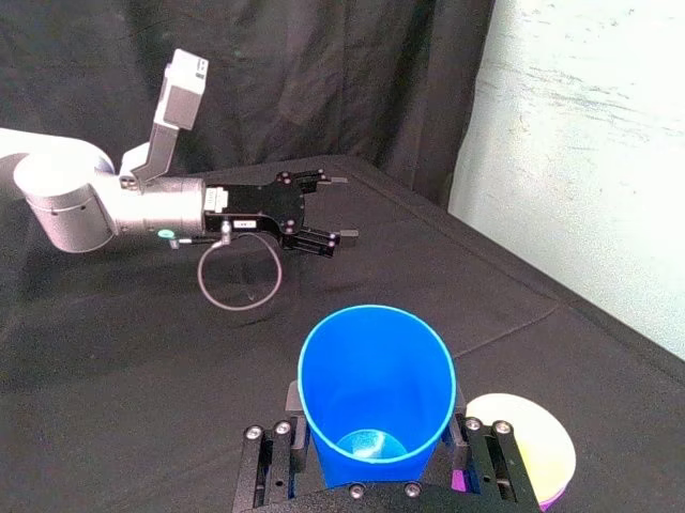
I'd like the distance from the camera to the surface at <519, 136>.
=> 86.0 cm
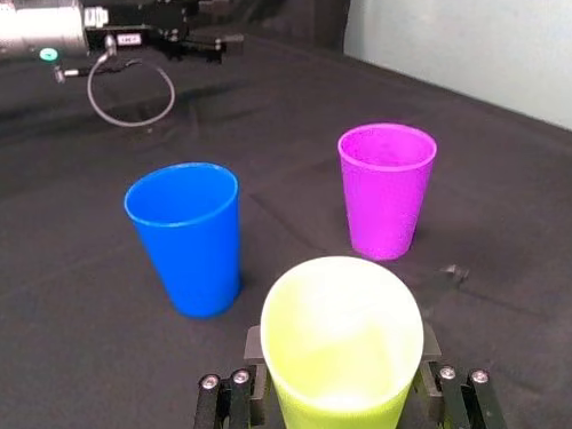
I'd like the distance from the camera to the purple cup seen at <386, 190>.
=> 27.6 cm
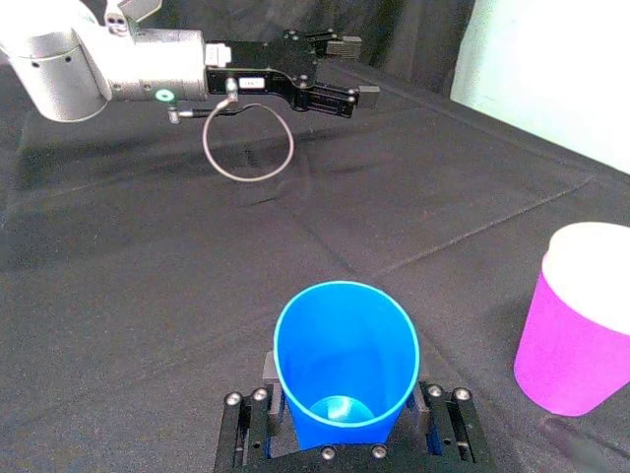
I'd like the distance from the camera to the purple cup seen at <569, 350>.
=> 17.9 cm
